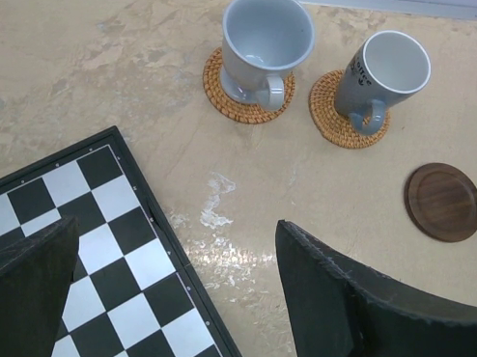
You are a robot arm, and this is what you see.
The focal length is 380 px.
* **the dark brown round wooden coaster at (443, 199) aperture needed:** 9 cm.
